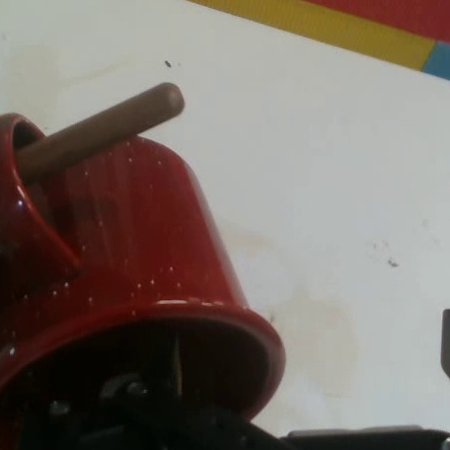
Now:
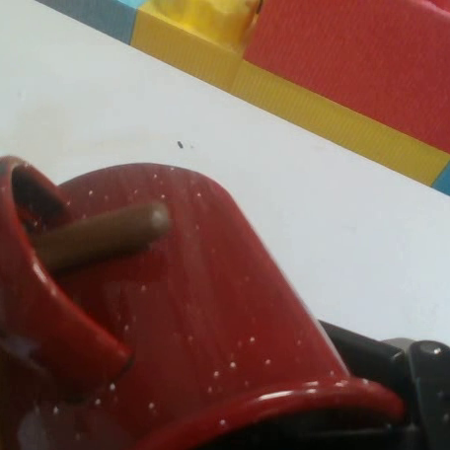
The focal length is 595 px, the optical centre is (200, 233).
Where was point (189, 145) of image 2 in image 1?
[177, 63]
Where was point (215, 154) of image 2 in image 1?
[203, 68]
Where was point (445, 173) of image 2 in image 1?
[432, 57]
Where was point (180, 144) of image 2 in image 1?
[167, 63]
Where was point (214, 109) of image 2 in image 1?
[195, 23]
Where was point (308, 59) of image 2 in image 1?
out of view
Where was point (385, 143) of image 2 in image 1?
[369, 36]
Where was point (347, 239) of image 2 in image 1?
[341, 132]
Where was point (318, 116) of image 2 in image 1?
[299, 19]
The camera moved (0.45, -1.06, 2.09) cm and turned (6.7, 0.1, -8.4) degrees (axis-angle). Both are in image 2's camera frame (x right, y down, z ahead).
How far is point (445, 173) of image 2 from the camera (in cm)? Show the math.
Match in image 1: (432, 57)
Lens distortion: small
With the camera's turn undone = (432, 57) rotated by (-6.7, -0.1, 8.4) degrees = (443, 165)
Shift in y = 165 - 173 = -8 px, too small to triangulate
Depth by eye ≈ 75.6 cm
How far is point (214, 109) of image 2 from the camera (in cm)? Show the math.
Match in image 1: (195, 23)
Lens distortion: small
With the camera's turn undone = (195, 23) rotated by (-6.7, -0.1, 8.4) degrees = (219, 100)
Shift in y = 100 - 109 = -9 px, too small to triangulate
Depth by eye ≈ 48.2 cm
